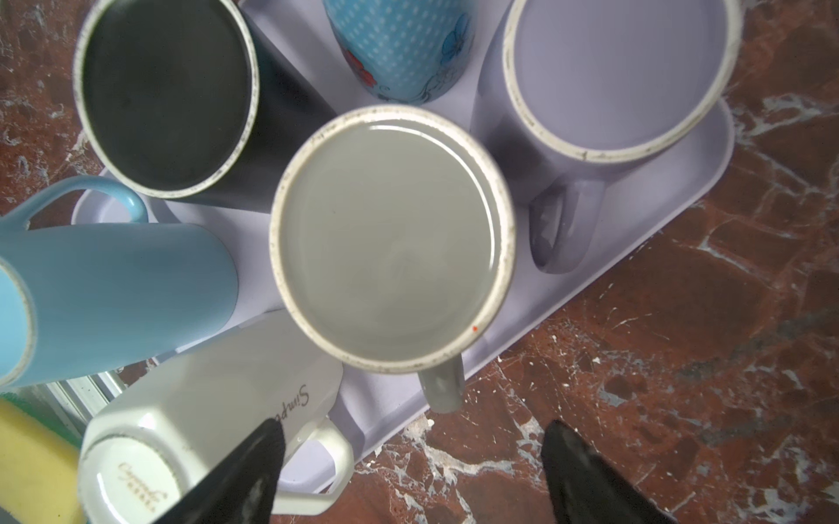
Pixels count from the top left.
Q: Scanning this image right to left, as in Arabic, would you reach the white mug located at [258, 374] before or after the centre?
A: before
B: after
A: B
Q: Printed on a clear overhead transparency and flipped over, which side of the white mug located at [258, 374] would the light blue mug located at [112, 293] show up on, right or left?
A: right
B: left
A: A
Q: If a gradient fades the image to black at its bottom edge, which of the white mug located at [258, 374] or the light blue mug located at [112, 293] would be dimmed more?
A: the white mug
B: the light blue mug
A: A
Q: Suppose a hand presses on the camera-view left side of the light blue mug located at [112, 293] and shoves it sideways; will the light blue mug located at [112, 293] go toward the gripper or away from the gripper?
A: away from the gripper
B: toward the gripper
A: B
